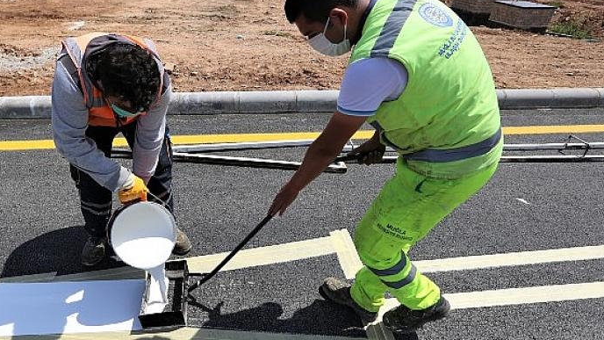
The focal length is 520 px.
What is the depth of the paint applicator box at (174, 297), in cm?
256.8
